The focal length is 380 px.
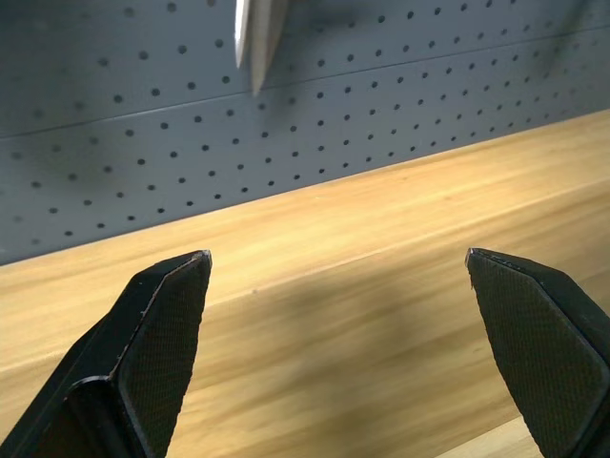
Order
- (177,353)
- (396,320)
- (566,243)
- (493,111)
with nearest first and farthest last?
1. (177,353)
2. (396,320)
3. (566,243)
4. (493,111)

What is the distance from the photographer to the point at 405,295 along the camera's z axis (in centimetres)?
26.7

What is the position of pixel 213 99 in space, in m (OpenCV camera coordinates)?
(-0.068, -0.098, 0.279)

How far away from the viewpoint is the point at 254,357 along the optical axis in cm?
23.9

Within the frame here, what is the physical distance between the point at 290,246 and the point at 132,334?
0.241 m

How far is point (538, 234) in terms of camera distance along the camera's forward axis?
0.305 meters

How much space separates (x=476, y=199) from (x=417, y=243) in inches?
3.17

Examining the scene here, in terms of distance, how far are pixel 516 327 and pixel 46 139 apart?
30.5cm

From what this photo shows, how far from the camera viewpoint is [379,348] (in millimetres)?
241

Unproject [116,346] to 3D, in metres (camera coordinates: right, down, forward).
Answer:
(-0.031, 0.019, 0.061)

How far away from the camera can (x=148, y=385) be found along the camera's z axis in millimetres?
66

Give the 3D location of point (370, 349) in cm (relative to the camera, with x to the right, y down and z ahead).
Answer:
(4.3, 7.7, 24.0)

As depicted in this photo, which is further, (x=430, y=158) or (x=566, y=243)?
(x=430, y=158)

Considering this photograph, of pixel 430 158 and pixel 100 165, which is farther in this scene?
pixel 430 158

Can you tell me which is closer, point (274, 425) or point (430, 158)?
point (274, 425)

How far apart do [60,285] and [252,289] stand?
0.144 m

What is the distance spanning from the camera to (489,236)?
0.305 metres

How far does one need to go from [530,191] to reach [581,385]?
0.327m

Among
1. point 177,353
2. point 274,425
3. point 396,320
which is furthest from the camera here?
point 396,320

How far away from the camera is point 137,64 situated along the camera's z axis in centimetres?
24.7

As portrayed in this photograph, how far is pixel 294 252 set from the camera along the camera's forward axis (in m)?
0.299

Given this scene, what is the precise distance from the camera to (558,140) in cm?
39.3

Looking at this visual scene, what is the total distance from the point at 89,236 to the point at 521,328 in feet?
1.093
